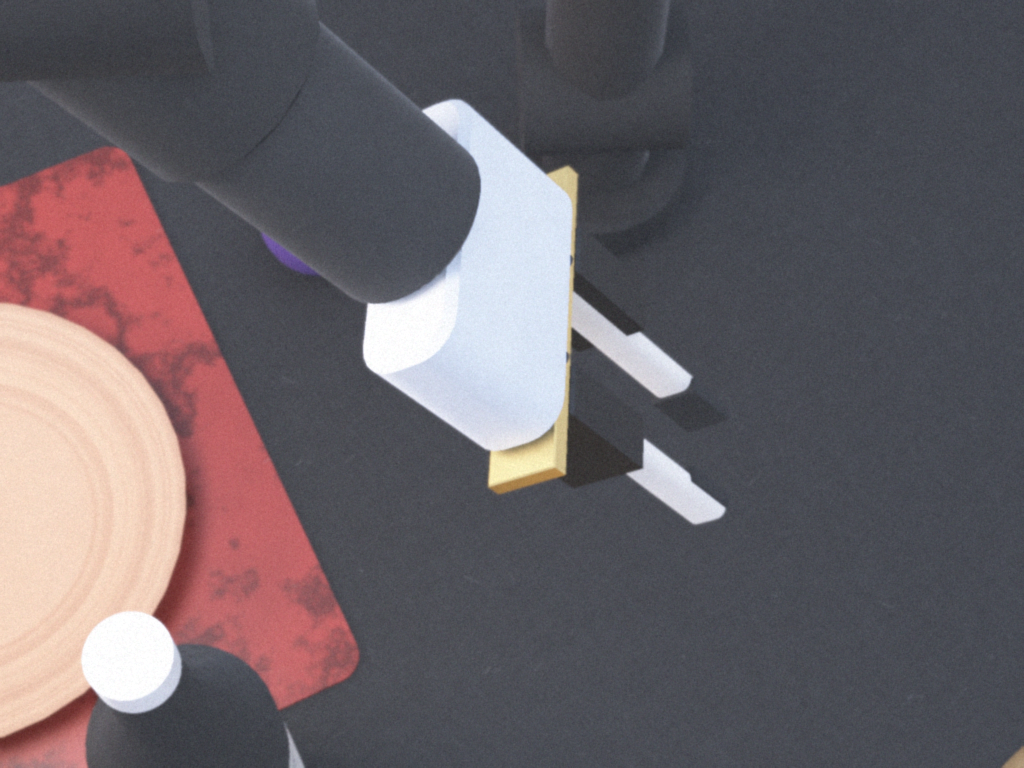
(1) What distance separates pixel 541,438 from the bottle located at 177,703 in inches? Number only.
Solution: 7.6
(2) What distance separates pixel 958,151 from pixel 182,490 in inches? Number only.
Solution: 18.9
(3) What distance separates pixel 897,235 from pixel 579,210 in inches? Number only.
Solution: 7.2
